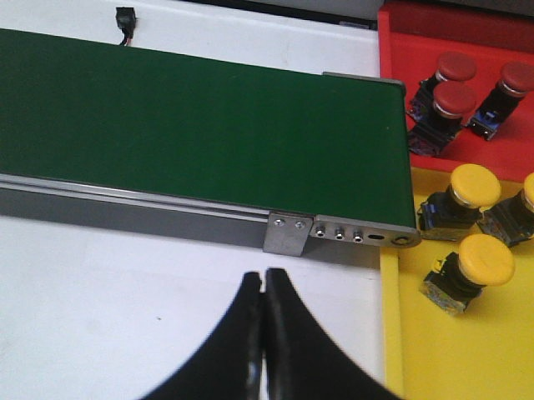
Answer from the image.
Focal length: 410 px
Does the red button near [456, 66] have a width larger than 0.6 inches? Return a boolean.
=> true
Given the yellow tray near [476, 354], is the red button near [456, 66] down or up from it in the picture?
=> up
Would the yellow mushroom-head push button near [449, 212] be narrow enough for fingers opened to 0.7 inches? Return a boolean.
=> false
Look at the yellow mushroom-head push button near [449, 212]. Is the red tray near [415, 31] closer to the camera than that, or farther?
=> farther
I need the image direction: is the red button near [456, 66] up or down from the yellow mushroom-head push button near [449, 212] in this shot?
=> up
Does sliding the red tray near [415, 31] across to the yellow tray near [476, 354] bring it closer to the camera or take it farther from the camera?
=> closer
